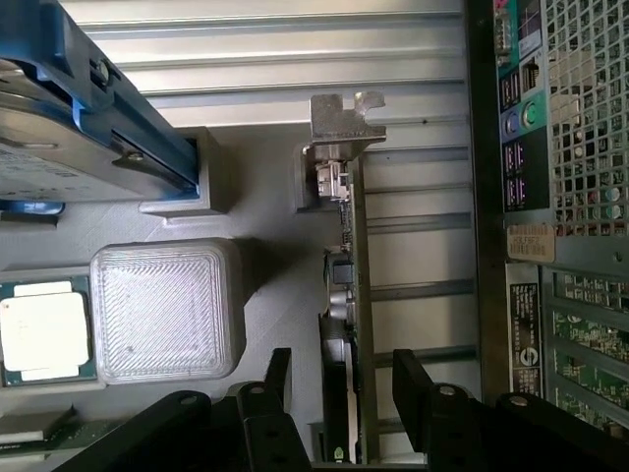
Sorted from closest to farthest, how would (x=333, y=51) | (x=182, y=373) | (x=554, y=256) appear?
(x=182, y=373)
(x=554, y=256)
(x=333, y=51)

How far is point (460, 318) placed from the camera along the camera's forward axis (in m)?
0.23

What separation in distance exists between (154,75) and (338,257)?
6.16 inches

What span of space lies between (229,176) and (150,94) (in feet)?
0.22

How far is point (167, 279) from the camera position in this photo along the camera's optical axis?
7.5 cm

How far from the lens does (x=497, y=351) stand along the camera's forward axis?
0.21 meters

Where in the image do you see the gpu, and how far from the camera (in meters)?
(353,285), 0.143 meters

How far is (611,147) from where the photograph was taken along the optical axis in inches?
5.42

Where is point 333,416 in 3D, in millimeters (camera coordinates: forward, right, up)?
(145, 7, -66)

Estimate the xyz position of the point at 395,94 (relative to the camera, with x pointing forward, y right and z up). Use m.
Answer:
(0.225, 0.048, 0.085)

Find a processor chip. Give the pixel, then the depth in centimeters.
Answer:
[39,329], 19.2 centimeters

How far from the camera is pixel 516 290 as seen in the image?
0.21 m

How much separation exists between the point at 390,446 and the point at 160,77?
0.827 ft

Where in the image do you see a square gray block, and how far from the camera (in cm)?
(168, 310), 7.4 cm

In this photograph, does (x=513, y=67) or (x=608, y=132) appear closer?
(x=608, y=132)

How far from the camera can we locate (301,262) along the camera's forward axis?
21.6 cm

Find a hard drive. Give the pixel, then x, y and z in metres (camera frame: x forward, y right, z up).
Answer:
(59, 129), at (0.093, -0.062, 0.027)

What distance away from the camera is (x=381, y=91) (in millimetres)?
225

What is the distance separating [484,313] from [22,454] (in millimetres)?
242

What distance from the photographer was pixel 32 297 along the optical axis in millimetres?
193

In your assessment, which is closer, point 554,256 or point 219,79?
point 554,256
